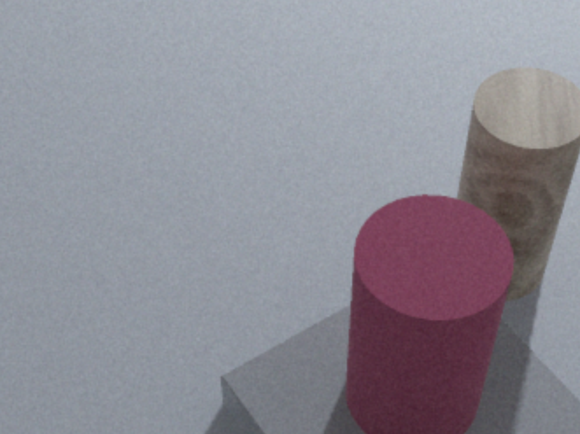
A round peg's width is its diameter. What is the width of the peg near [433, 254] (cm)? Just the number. 3.6
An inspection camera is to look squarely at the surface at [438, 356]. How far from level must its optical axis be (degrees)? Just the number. 0
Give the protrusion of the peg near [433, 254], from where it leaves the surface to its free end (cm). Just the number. 6.0
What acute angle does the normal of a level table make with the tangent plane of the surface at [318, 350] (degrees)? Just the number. 90
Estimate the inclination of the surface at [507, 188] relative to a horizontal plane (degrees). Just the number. 90
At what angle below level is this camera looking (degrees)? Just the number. 50
